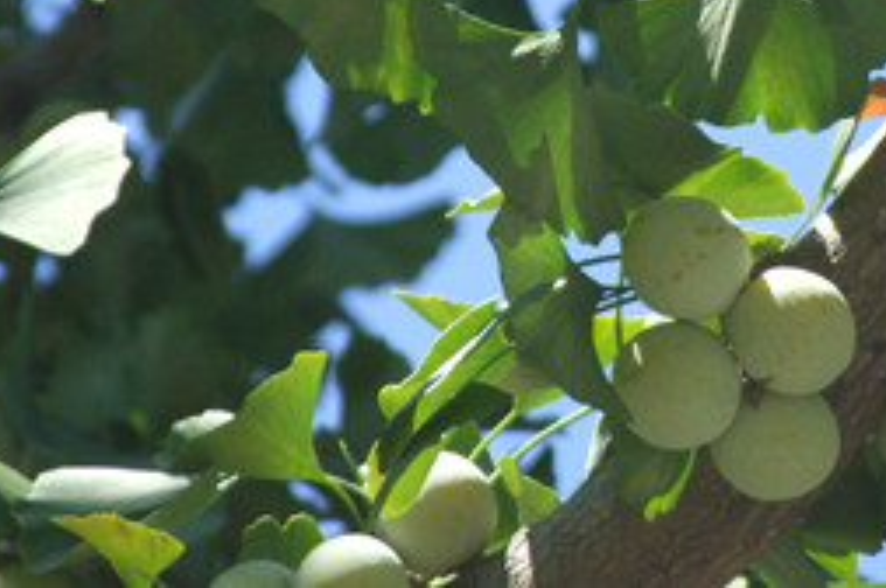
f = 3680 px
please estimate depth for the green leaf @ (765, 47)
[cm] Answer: 73.1 cm
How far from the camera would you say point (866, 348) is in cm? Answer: 73.4 cm
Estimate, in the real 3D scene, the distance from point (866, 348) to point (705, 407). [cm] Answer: 4.5 cm
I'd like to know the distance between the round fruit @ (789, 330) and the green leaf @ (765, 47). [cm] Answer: 5.9 cm
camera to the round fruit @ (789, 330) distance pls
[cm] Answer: 70.7 cm
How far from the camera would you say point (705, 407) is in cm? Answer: 70.3 cm
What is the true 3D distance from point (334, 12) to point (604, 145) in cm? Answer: 5.9 cm
